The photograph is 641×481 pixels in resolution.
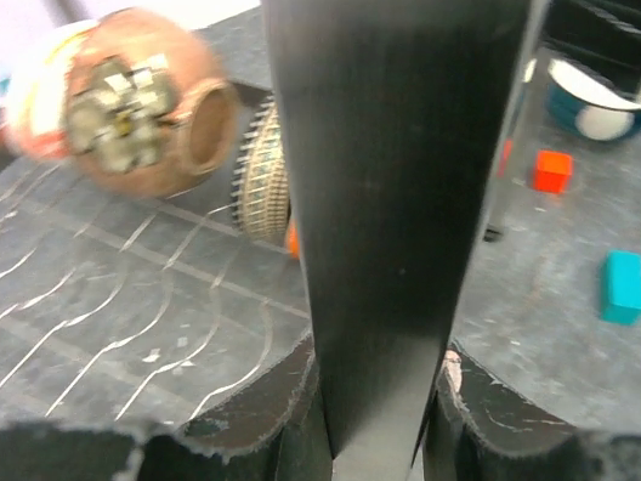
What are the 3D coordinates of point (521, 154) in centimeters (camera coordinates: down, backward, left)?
(-8.1, -47.8, -19.0)

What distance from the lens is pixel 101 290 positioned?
0.42 meters

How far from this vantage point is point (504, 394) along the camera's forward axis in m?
0.09

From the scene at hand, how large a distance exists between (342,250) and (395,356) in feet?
0.08

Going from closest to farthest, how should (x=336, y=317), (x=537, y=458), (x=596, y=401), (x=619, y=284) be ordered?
(x=537, y=458), (x=336, y=317), (x=596, y=401), (x=619, y=284)

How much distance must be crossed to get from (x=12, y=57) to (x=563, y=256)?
57.4cm

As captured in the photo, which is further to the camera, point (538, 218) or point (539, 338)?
point (538, 218)

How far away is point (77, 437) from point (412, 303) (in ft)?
0.15

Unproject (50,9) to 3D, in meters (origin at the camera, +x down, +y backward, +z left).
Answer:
(-0.233, -0.573, 0.270)

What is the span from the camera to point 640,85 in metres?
0.19

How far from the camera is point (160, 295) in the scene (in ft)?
1.37

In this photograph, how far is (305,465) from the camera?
75mm

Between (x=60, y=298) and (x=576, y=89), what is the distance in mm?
461

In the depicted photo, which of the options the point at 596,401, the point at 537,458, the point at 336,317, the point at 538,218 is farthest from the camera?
the point at 538,218

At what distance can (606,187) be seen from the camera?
445 millimetres

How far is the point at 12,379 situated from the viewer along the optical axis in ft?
1.27

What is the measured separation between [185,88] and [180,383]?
197 millimetres

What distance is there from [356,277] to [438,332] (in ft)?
0.05

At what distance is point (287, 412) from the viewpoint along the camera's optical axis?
8.0cm

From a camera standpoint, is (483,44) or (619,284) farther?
(619,284)

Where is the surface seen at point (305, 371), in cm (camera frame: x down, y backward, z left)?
(2.5, -9.9, 0.3)

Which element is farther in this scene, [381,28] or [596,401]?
[596,401]

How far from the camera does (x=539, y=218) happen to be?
1.410 ft
